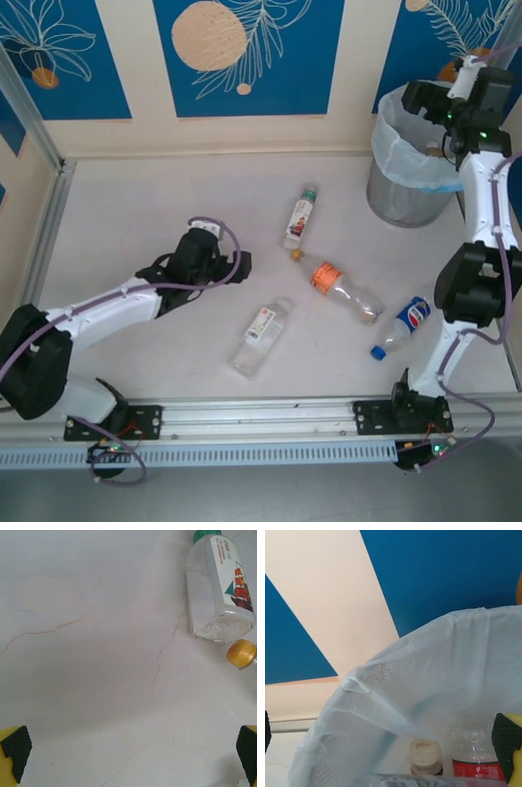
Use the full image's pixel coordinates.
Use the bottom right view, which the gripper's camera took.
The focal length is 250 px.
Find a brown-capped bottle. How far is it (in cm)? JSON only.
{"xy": [423, 754], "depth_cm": 27.3}
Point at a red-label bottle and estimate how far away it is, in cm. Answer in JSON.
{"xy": [473, 766], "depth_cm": 26.8}
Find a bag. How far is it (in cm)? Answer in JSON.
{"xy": [385, 672], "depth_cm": 21.4}
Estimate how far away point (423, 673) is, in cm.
23.3
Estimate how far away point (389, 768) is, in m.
0.249
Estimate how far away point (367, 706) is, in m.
0.205
